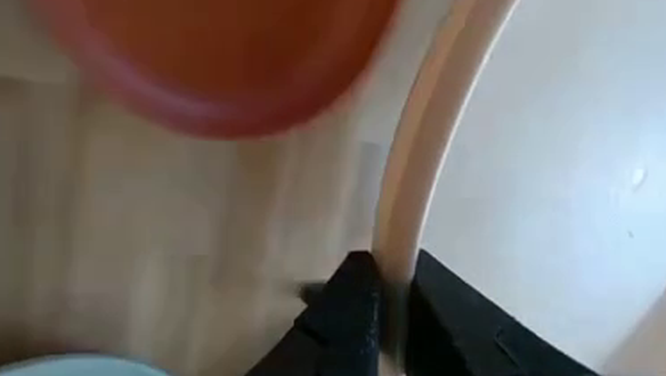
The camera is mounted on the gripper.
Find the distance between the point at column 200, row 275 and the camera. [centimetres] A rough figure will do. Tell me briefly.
The point at column 200, row 275 has a depth from the camera of 33 centimetres.
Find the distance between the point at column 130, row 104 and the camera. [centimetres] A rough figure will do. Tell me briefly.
The point at column 130, row 104 has a depth from the camera of 25 centimetres.
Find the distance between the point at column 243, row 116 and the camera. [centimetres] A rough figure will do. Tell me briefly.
The point at column 243, row 116 has a depth from the camera of 29 centimetres.
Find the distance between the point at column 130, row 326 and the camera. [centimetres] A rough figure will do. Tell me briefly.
The point at column 130, row 326 has a depth from the camera of 32 centimetres.
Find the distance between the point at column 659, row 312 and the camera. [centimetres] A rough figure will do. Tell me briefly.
The point at column 659, row 312 has a depth from the camera of 20 centimetres.
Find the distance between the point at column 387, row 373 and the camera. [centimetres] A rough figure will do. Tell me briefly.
The point at column 387, row 373 has a depth from the camera of 10 centimetres.
